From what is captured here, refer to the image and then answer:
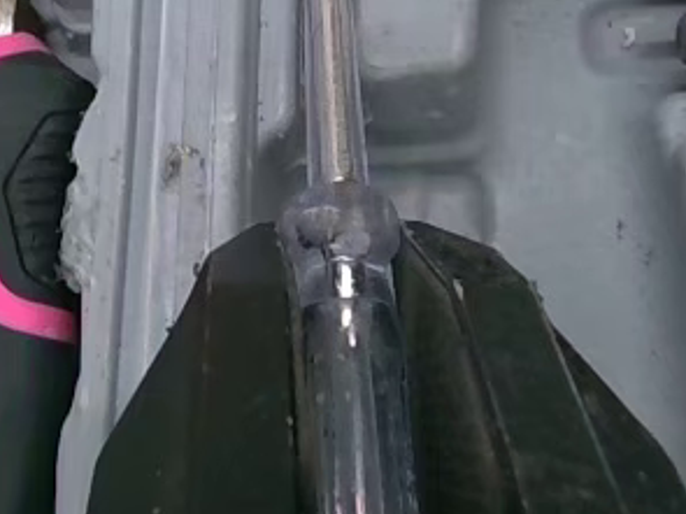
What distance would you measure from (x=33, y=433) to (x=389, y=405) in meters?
0.05

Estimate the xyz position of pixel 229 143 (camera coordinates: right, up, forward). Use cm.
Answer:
(-1.4, 1.4, 11.2)

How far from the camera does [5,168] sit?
115mm

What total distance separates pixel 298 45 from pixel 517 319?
5.4 centimetres

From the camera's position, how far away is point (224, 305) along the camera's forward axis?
81 mm

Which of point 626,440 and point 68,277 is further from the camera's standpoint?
point 68,277

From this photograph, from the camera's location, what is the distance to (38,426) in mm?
110

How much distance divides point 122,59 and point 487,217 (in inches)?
2.01

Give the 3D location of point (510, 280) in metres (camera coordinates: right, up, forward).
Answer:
(0.015, -0.002, 0.085)

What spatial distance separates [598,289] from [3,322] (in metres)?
0.07

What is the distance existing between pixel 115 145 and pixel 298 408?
0.06m

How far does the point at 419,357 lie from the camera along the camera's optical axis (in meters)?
0.08

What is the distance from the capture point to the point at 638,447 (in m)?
0.07

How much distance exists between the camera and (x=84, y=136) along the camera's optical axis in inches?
4.59

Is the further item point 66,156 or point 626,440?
point 66,156

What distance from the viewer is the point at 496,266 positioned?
0.09 m

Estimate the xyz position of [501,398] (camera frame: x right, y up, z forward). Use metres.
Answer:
(0.011, -0.010, 0.069)

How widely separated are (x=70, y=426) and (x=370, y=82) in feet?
0.18

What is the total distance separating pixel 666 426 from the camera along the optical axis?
109mm

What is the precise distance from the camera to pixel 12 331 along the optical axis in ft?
0.37
